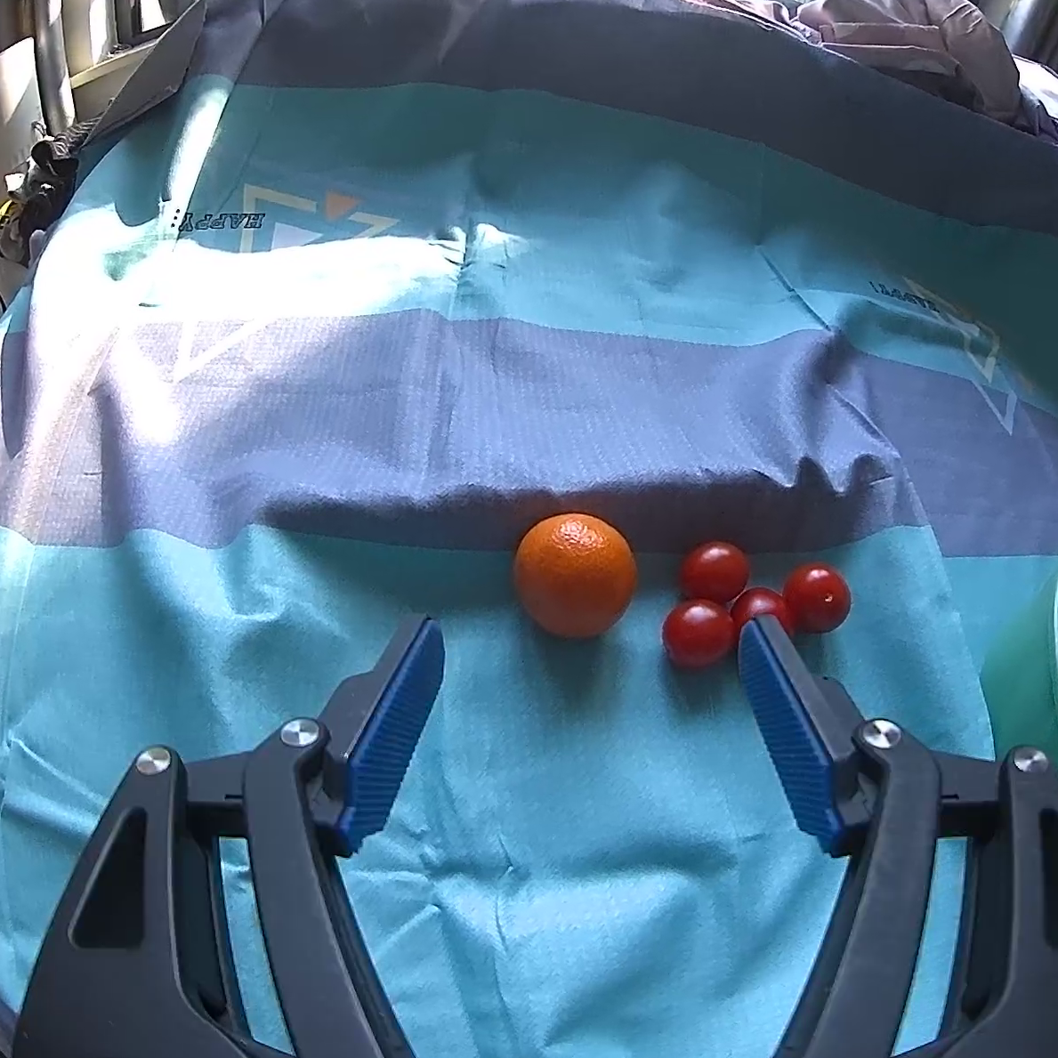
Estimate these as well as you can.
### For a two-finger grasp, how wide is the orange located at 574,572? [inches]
1.7 in.

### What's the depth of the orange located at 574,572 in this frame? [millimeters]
183 mm.

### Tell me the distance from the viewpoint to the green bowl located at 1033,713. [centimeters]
14.9 cm.

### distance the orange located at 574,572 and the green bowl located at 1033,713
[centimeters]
19.1 cm.

